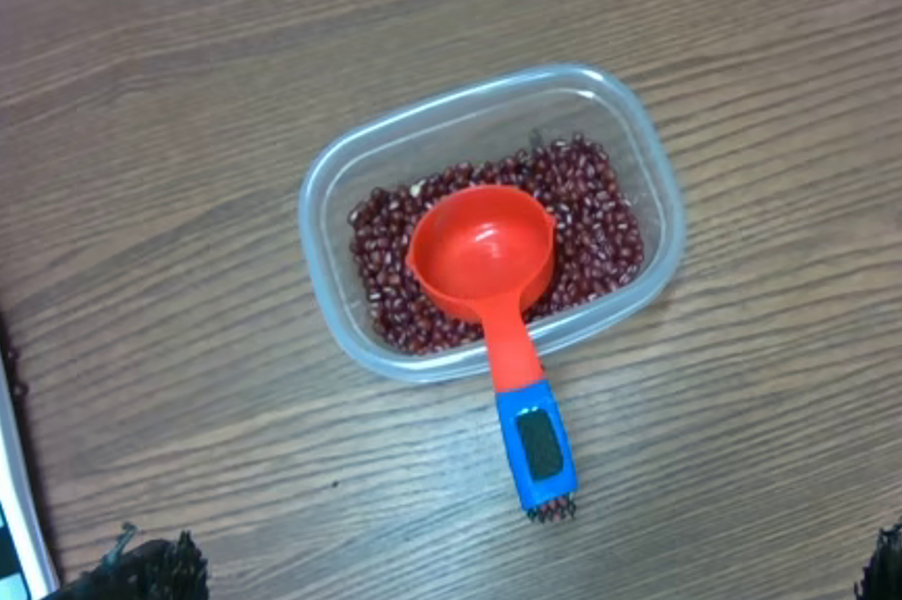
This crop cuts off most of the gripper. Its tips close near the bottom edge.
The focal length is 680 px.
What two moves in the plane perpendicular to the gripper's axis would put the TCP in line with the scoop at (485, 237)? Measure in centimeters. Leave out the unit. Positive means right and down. (-2.6, 2.2)
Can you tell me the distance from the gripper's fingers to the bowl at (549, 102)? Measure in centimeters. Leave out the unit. 25.5
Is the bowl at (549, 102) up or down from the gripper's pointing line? up
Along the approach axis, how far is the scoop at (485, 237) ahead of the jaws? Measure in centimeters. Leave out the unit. 24.0
